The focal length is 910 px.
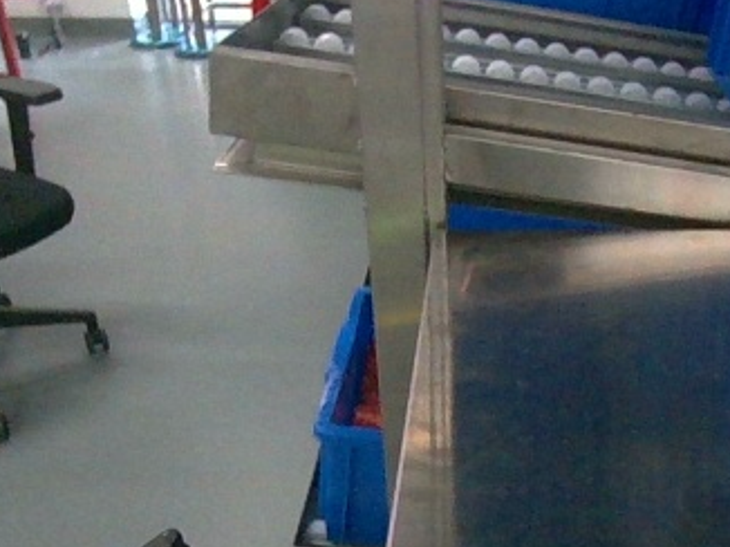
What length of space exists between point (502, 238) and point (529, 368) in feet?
0.688

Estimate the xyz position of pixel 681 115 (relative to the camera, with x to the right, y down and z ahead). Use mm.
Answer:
(322, -162, 903)

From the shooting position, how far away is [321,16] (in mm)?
1105

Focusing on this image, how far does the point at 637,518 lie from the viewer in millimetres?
400

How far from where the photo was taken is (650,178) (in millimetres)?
725

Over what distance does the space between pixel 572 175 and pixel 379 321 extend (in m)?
0.207

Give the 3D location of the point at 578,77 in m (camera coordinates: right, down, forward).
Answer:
(0.231, -0.212, 0.978)

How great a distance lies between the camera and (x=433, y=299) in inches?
24.91

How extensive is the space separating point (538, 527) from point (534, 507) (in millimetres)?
15

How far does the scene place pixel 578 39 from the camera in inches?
45.07

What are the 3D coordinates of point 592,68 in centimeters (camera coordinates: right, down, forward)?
(26.6, -24.1, 105.9)

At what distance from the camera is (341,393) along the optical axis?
42.00 inches

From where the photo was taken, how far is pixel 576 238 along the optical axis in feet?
2.356

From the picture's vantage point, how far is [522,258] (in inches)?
26.97

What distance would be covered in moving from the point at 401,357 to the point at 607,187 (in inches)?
9.12

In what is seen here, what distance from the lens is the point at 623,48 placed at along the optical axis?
1142 millimetres

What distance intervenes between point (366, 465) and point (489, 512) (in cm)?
59.9
